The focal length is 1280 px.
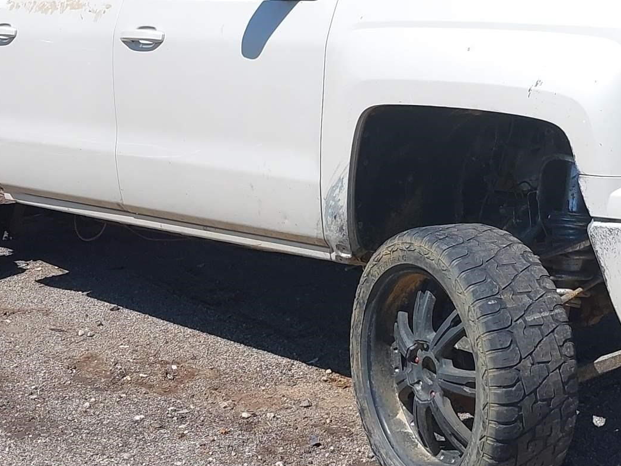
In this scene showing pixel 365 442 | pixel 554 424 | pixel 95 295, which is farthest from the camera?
pixel 95 295

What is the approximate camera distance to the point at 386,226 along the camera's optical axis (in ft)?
14.6

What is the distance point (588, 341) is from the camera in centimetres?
516

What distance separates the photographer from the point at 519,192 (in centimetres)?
430

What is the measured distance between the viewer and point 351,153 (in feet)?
13.6

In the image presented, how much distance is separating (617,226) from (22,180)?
3.14 metres

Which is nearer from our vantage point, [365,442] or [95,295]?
[365,442]

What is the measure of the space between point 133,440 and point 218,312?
4.82 feet

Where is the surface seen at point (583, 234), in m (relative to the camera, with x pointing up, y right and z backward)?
(-0.01, 0.85, -3.93)

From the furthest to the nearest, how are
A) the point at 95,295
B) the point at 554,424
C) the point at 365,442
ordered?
the point at 95,295 > the point at 365,442 > the point at 554,424

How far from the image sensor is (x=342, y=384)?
5040mm

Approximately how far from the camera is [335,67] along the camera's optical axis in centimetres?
417

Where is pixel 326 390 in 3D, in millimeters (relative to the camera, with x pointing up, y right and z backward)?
(-604, 65, -4990)

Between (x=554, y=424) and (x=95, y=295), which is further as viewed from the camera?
(x=95, y=295)

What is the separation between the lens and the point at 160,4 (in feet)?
16.2

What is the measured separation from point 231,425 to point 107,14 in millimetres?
1707

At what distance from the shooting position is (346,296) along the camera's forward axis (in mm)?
6186

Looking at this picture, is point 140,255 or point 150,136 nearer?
point 150,136

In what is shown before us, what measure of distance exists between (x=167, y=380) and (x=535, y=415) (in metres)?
2.07

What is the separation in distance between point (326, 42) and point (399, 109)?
0.35 metres

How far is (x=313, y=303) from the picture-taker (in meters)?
6.08

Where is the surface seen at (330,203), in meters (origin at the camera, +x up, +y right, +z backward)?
(0.10, 0.07, -4.26)

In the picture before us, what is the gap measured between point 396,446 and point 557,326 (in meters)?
0.77
